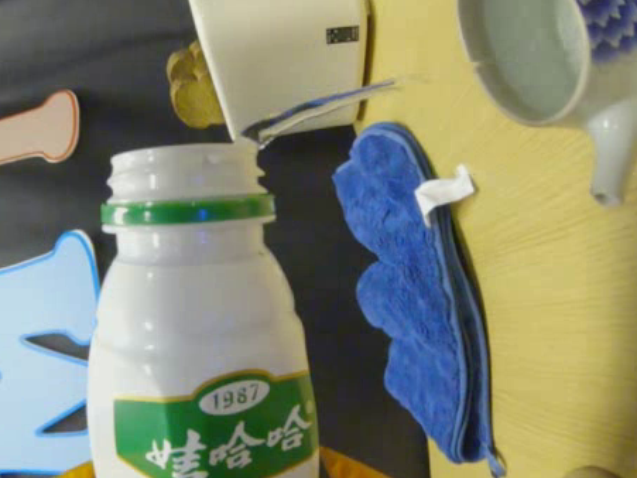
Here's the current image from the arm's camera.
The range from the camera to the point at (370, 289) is 0.52 m.
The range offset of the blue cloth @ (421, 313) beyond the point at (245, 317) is 0.31 m.
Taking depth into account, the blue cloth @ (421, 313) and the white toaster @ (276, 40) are 0.32 m apart.
